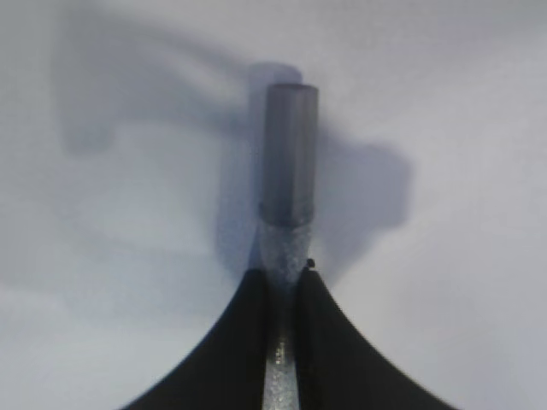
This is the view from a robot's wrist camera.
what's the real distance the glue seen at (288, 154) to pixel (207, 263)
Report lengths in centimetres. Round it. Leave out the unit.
4
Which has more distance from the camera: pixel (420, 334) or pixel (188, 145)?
pixel (420, 334)
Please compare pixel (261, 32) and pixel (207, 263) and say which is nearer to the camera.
pixel (261, 32)
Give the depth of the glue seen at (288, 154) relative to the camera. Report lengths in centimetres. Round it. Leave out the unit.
10
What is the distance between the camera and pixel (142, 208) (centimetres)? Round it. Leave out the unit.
11
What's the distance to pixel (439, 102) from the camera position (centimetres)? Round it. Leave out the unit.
11
